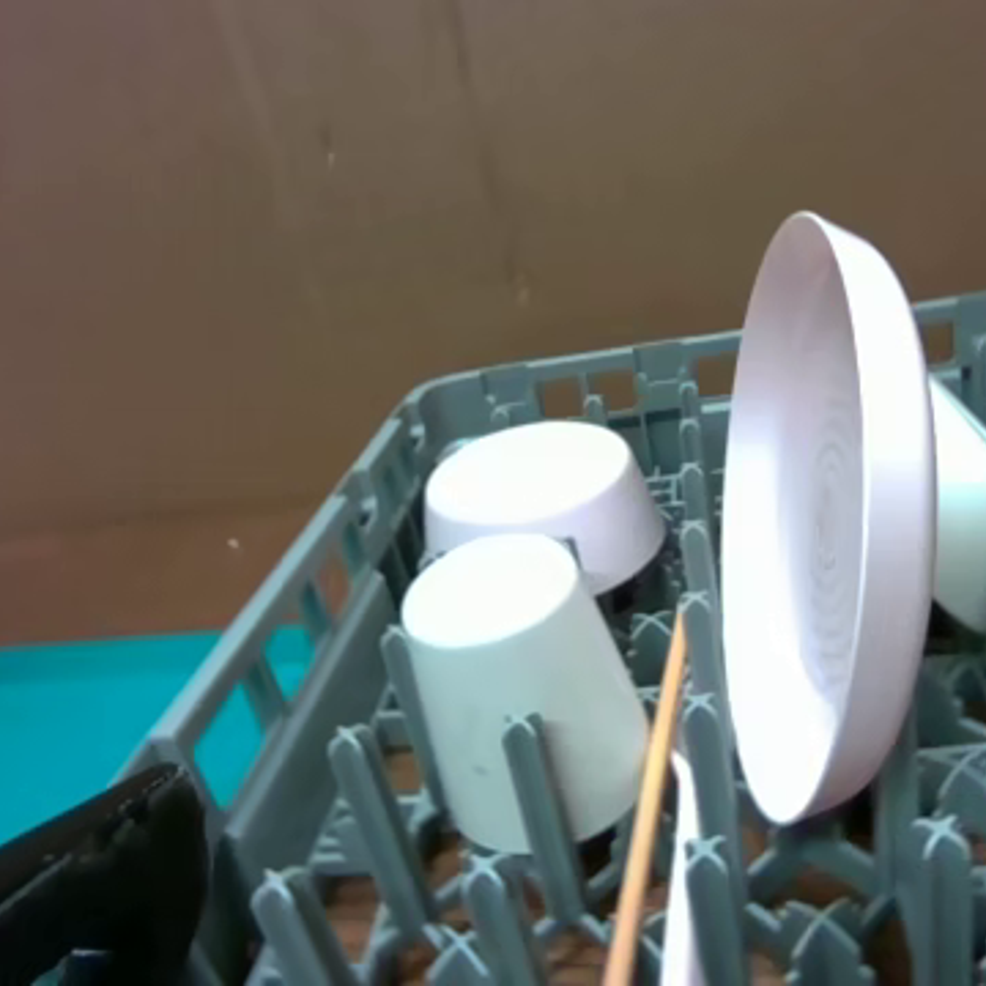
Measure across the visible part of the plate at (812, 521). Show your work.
Physical span ≈ 14.7 cm
Opposite edges: (828, 223), (828, 806)
Apparent span = 806 − 223 = 583 px
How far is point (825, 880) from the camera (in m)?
0.294
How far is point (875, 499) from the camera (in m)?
0.190
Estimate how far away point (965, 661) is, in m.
0.349
